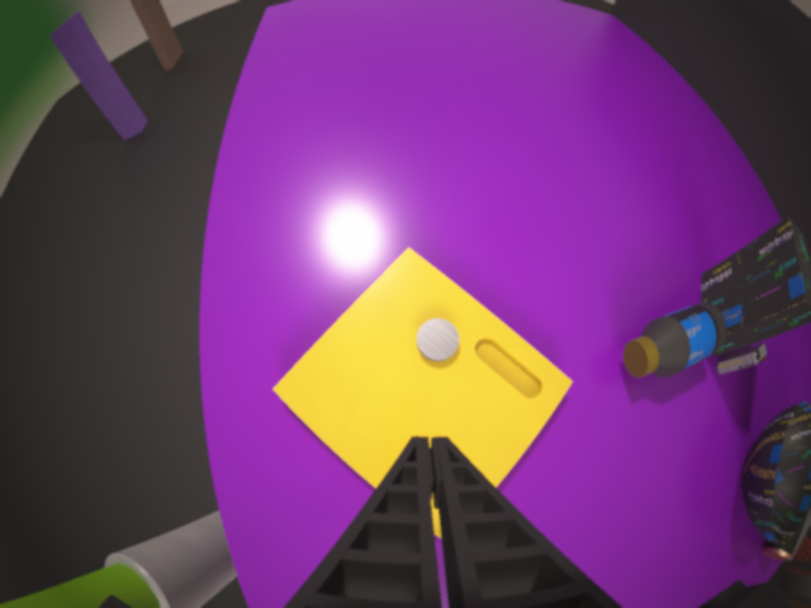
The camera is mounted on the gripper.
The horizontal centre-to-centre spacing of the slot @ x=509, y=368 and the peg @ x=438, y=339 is 5.3 cm.
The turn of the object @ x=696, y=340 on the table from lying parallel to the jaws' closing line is 14°.
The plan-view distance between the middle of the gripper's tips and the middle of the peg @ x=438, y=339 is 6.2 cm.
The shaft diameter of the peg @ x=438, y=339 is 2.8 cm.
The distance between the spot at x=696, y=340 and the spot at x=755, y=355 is 10.1 cm.
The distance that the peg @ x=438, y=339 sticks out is 0.7 cm.
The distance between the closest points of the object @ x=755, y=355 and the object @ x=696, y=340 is 3.8 cm.
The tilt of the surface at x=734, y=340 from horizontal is 90°.
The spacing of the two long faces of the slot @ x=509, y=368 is 1.7 cm.
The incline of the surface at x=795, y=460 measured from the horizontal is 60°.
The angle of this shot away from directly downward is 19°.
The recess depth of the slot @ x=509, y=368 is 0.5 cm.
